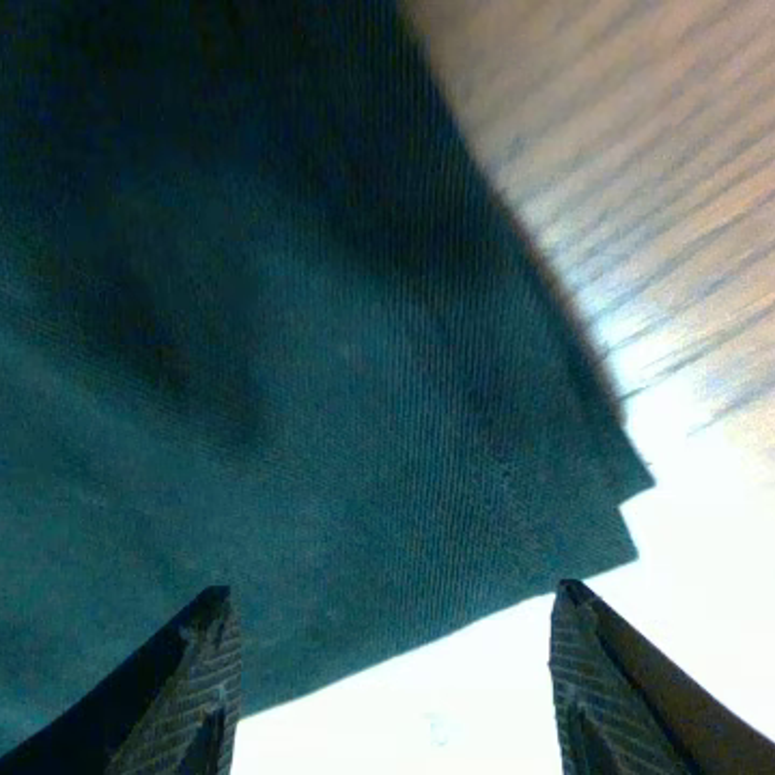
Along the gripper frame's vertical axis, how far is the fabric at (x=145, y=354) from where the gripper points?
In the gripper's frame, the vertical correction needed to align with the fabric at (x=145, y=354) is 2.9 cm up.
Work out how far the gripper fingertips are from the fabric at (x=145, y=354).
The gap from the gripper tips to the fabric at (x=145, y=354) is around 5.9 cm.
